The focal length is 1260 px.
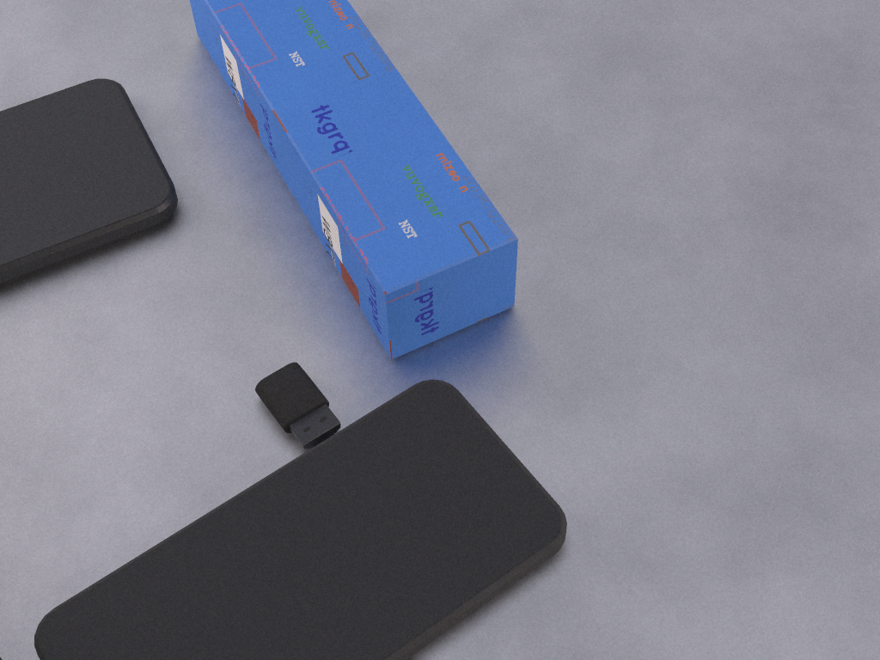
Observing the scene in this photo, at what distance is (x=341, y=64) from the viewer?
1.479 feet

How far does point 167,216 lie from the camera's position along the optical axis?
1.503 feet

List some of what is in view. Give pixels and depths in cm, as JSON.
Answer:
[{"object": "phone", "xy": [332, 550], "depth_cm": 37.5}]

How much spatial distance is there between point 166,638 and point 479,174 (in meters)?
0.206

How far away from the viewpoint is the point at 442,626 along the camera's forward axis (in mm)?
363

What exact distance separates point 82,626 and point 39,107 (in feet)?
0.704

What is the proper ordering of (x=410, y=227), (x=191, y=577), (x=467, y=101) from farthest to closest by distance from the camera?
(x=467, y=101) > (x=410, y=227) > (x=191, y=577)

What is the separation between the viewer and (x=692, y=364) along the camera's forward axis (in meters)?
0.421

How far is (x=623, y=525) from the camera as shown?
388mm

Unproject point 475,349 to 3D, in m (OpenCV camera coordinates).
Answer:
(0.012, 0.007, 0.426)

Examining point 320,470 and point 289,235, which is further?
point 289,235

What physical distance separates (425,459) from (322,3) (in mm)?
184

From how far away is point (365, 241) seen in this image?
1.326 ft

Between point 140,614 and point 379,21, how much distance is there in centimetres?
26.8

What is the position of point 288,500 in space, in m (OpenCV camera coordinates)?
(-0.046, 0.052, 0.385)

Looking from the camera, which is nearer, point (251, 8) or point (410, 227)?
point (410, 227)

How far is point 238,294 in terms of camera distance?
0.441m

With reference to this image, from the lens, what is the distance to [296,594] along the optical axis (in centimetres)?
36.8
